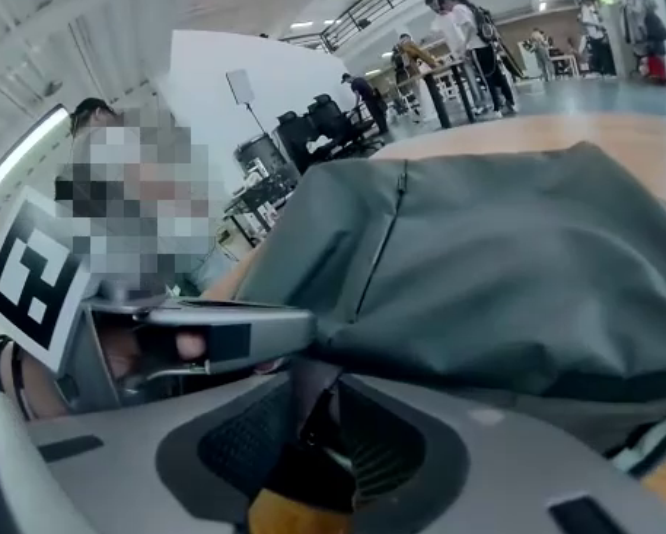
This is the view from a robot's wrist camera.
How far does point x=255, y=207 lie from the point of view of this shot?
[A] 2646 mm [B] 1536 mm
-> B
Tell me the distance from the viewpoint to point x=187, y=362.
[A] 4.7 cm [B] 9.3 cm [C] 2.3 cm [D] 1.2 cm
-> B
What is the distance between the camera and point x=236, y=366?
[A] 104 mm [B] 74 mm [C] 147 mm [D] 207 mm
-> A
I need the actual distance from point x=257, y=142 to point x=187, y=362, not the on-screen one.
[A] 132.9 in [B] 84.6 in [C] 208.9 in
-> A
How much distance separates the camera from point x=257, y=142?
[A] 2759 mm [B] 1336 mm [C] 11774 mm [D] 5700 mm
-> A
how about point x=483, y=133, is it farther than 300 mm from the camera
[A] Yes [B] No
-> A
